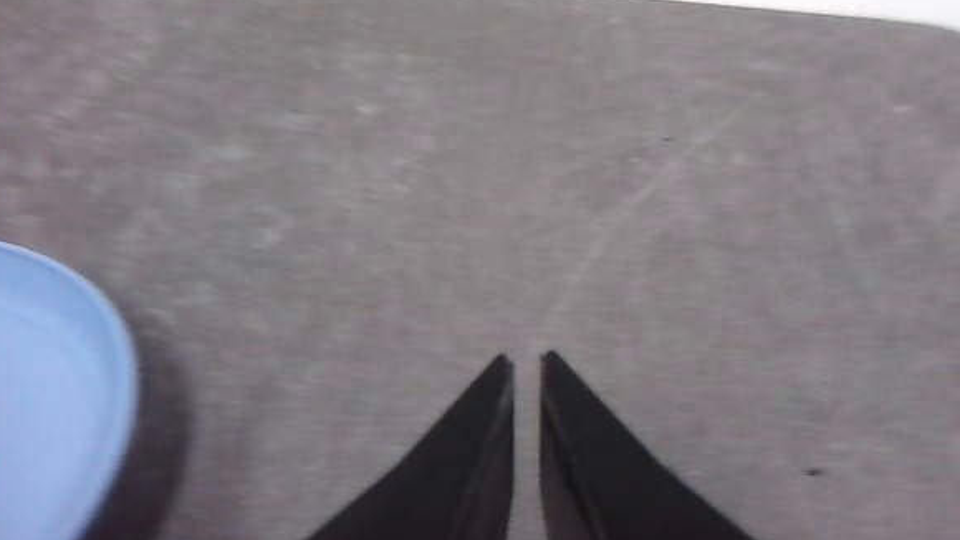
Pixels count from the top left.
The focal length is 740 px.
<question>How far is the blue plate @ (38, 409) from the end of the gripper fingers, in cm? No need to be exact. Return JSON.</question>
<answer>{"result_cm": 20}</answer>
